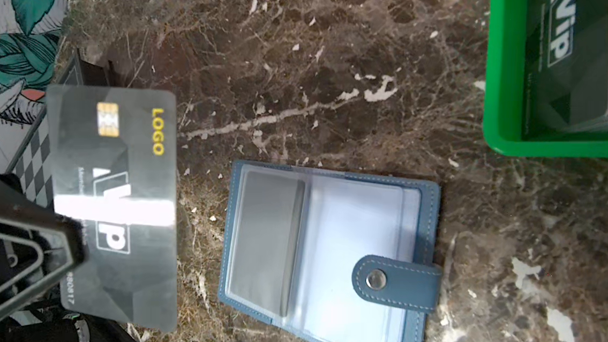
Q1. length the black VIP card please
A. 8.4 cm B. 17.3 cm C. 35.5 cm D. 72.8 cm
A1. A.

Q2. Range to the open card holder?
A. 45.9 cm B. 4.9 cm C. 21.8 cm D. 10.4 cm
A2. C.

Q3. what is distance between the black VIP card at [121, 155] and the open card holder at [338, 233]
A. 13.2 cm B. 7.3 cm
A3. A.

